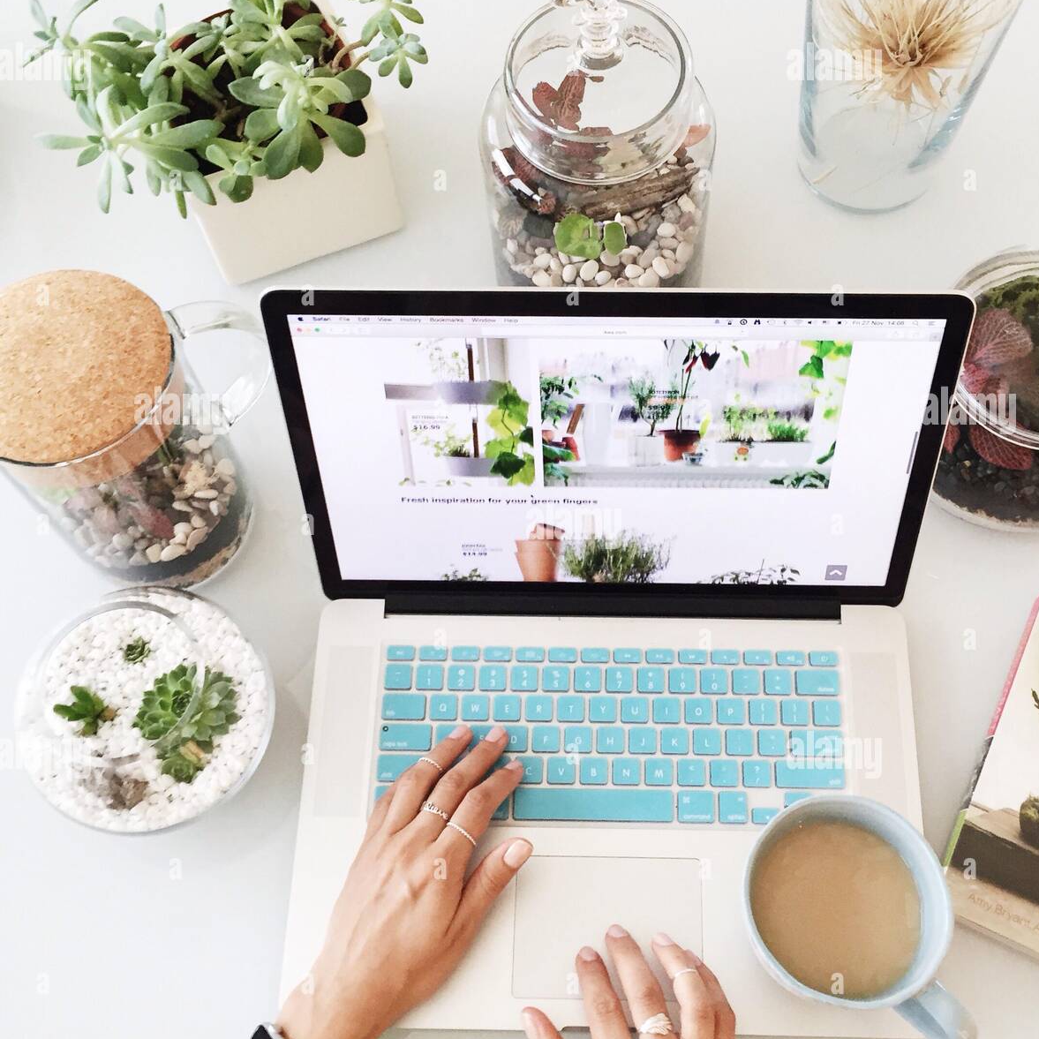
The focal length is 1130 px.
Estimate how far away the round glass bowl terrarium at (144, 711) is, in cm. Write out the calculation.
Edge pixels: (14, 711), (274, 711)
True size: about 17.9 cm
Size in pixels = 274 - 14 = 260 px
Distance = focal length * true size / size in pixels = 1130 * 17.9 / 260 = 77.8 cm
